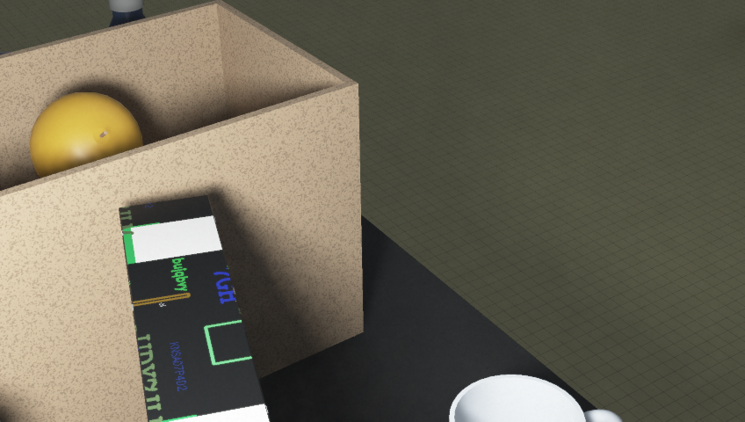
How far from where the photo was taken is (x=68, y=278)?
0.707m

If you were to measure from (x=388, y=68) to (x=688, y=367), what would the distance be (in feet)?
4.376

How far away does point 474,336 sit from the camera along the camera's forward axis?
89.0 cm

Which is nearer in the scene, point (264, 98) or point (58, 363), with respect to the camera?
point (58, 363)

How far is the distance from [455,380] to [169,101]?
32.9cm

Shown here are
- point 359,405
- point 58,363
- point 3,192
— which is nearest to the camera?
point 3,192

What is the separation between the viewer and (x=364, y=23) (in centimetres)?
323.1

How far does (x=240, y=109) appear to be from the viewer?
93.9cm

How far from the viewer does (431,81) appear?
2896mm

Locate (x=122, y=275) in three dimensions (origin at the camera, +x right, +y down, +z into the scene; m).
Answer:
(-0.164, 0.042, 0.732)

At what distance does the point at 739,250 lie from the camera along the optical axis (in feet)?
7.281

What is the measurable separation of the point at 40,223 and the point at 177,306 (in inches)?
5.32

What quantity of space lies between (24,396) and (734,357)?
149.1 centimetres

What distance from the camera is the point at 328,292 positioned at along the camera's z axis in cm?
85.2

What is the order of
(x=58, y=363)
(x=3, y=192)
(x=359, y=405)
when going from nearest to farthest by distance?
(x=3, y=192)
(x=58, y=363)
(x=359, y=405)

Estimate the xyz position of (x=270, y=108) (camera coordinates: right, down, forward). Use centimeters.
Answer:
(-6.9, -6.9, 74.8)

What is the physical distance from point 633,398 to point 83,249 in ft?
4.376

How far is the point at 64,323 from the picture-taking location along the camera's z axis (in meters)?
0.721

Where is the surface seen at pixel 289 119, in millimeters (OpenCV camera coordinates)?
(-56, -62, 757)

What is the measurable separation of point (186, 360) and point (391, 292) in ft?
1.308

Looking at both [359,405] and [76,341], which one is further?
[359,405]

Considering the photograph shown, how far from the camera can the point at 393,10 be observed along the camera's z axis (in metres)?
3.309
